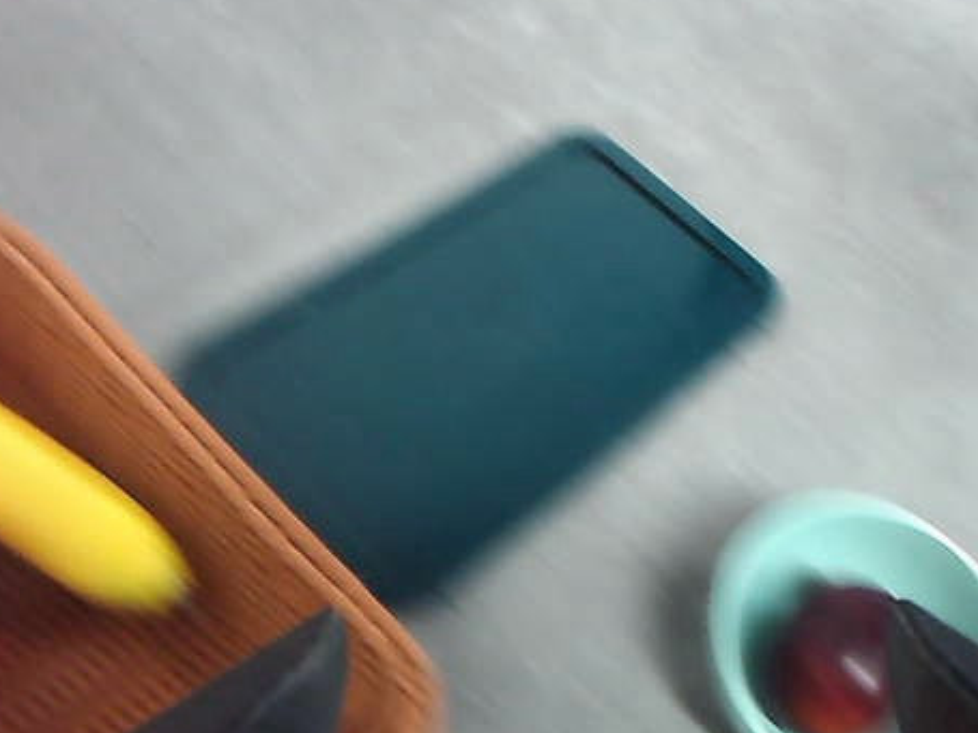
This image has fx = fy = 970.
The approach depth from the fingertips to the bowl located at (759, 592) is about twenty-five centimetres.
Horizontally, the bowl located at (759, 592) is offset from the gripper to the right.
